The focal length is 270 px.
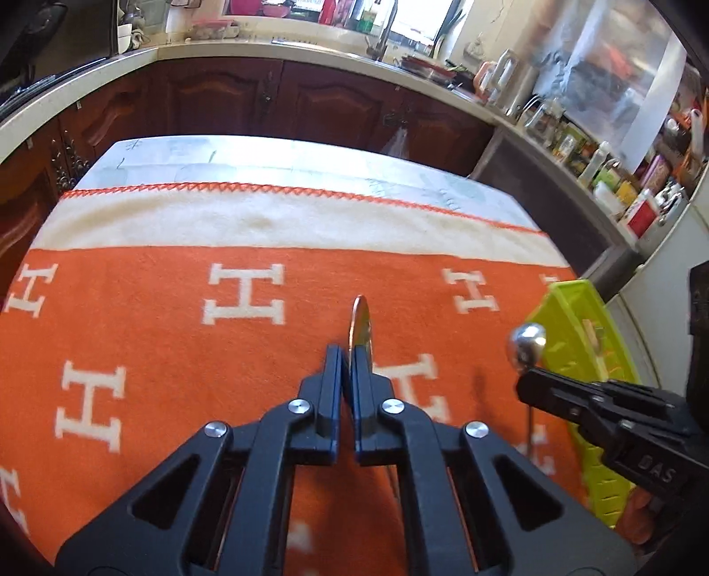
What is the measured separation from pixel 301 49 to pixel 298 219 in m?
0.62

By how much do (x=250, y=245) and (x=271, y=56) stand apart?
2.107ft

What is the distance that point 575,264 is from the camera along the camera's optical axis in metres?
0.55

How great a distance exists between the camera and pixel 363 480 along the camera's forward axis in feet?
0.34

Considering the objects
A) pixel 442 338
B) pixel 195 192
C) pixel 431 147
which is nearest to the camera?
pixel 442 338

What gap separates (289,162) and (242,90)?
51.6 centimetres

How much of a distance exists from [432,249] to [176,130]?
0.76 m

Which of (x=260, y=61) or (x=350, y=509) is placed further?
(x=260, y=61)

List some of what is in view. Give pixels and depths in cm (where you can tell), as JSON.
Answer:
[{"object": "green tray", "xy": [576, 318]}, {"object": "large spoon", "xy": [360, 321]}, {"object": "small spoon", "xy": [527, 344], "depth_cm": 11.8}, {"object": "orange cloth", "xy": [177, 336], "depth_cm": 12.1}]

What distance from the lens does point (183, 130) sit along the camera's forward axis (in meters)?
0.58

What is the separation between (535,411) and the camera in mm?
150

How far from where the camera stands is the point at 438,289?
0.20 m

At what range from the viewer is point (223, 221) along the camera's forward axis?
182 millimetres

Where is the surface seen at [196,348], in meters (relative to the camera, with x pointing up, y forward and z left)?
(-0.036, 0.121, 0.078)

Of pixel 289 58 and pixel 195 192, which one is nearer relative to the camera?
pixel 195 192

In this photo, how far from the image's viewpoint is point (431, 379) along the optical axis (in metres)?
0.15

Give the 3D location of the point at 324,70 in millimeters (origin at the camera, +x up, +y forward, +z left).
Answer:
(554, 570, 62)

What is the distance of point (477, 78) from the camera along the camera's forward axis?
87.0cm
